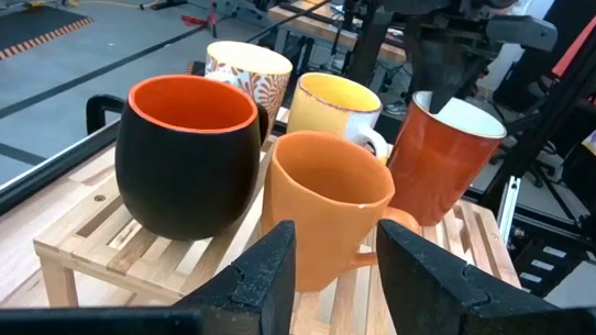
Q1. Checking: how far is the surface at (381, 264) from my camera right now? Roughly is fine.
A1. 10 centimeters

Q2. Could you work out the distance between the surface at (381, 264) and the surface at (147, 226)? Roughly is fine.
A2. 22 centimeters

Q3. how about the surface at (85, 149), is it farther than 100 centimeters from the camera
Yes or no?
A3. no

Q4. Tell me the distance from the viewpoint to the surface at (242, 125). Roughly is fine.
A4. 24 centimeters

Q5. How far away from the viewer does the surface at (245, 170) sit? Roughly is fine.
A5. 26 centimeters

Q6. How much depth separates the surface at (147, 226) from the surface at (84, 59)? Roughly is fine.
A6. 304 centimeters

Q7. Depth reading at the surface at (1, 178)? Roughly is fine.
A7. 185 centimeters

Q8. how far is it the surface at (242, 125) to the surface at (84, 59)
Roughly is fine.
A8. 376 centimeters

